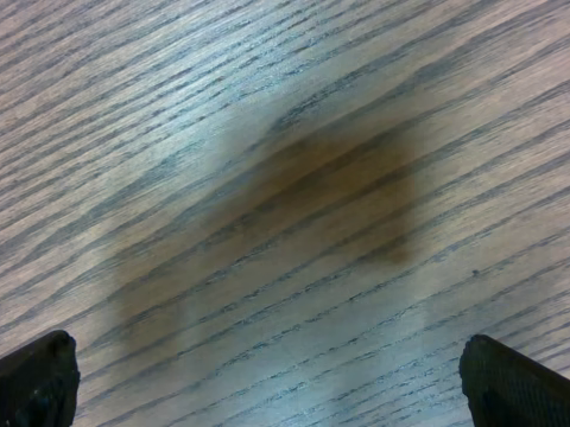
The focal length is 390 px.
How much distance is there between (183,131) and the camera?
11.6 cm

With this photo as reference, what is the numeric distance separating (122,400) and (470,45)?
0.162m

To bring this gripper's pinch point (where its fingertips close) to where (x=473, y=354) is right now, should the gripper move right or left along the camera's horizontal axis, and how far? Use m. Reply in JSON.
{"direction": "right", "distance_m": 0.046}

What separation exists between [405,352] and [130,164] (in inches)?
4.28

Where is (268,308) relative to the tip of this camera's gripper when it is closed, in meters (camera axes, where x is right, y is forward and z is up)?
(-0.003, 0.033, 0.003)

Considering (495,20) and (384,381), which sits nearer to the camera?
(495,20)

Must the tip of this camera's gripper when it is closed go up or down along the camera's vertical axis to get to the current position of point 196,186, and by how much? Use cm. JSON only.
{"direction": "up", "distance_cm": 4.3}

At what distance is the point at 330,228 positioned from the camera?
0.399 feet

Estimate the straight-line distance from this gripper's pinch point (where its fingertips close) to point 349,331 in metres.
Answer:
0.041

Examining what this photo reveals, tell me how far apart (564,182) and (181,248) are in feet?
0.395

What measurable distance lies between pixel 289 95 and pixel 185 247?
0.057 m

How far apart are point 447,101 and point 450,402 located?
10.1cm

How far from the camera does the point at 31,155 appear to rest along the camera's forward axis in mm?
119

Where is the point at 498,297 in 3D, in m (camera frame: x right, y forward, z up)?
(0.069, 0.125, -0.027)

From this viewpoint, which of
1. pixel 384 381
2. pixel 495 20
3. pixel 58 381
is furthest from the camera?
pixel 384 381

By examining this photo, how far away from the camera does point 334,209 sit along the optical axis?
0.395 ft

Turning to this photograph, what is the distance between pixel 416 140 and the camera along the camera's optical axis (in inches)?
4.55

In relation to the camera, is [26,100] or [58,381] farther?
[26,100]

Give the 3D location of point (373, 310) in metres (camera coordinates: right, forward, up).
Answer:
(0.029, 0.127, -0.032)

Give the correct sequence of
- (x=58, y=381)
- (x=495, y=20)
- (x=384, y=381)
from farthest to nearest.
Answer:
(x=384, y=381), (x=495, y=20), (x=58, y=381)

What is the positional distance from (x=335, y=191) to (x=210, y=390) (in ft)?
0.268

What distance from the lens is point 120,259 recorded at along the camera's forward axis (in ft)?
0.410

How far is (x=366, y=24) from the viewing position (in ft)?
0.359

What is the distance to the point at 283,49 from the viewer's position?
11.1 centimetres

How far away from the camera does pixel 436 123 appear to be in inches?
4.51

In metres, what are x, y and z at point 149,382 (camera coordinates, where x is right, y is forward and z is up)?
(-0.048, 0.134, -0.059)
